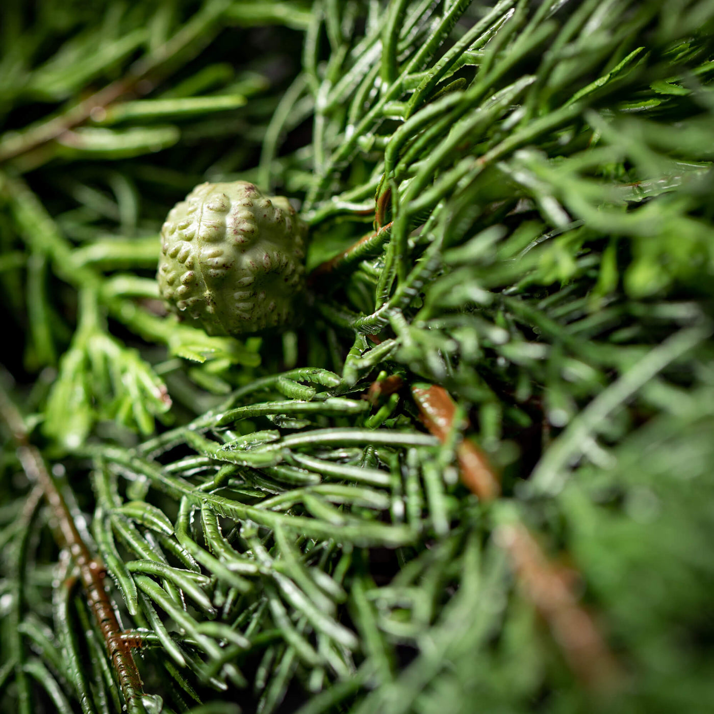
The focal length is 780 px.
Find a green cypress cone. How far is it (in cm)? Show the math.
Position in the image: (233, 259)
Endpoints: (201, 183), (264, 330)
Size in the image = √((264 − 201)² + (330 − 183)²) = 160 px
Real size ≈ 1.5 cm
Distance from the camera = focal length × real size / size in the image = 780 × 1.5 / 160 = 7.3 cm
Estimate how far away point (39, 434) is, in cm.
9.6
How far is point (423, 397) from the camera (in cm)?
6.5
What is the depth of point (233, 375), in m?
0.084
